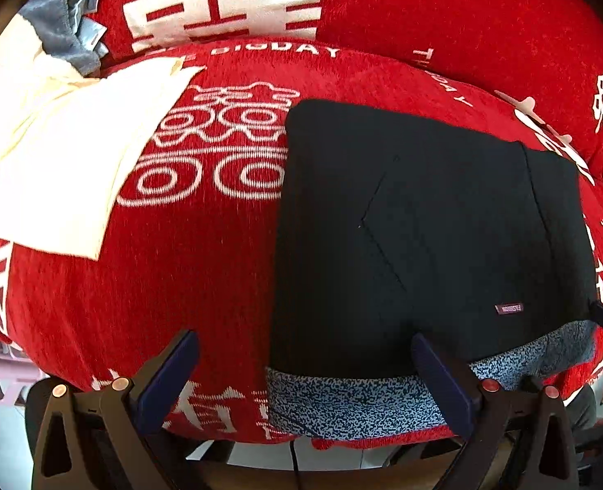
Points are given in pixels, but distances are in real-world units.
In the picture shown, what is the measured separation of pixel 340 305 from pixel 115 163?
0.722 ft

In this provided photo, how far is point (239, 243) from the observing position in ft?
0.54

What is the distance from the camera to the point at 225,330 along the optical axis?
5.82 inches

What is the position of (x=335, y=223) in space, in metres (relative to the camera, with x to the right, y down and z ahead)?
(0.016, -0.011, 0.123)

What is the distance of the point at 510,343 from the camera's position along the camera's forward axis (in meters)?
0.09

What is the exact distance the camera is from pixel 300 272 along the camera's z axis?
0.12 meters

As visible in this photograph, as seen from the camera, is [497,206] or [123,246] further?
[123,246]

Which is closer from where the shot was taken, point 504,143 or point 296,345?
point 296,345

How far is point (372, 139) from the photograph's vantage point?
0.14m

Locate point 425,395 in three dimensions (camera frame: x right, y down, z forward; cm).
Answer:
(5.8, 6.9, 9.2)

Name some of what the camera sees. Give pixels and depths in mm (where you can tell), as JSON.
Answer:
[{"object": "grey garment", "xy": [64, 25]}, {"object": "cream folded cloth", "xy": [56, 154]}, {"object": "red cushion", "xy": [179, 273], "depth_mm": 152}]

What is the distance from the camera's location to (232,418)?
0.476ft

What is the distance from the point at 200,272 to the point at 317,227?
0.08 metres

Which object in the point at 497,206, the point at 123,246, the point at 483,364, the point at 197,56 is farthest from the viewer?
the point at 197,56

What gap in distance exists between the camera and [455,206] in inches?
4.81

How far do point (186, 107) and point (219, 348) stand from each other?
0.23 m

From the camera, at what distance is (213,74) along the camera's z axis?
0.25 meters

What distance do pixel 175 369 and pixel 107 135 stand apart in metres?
0.25
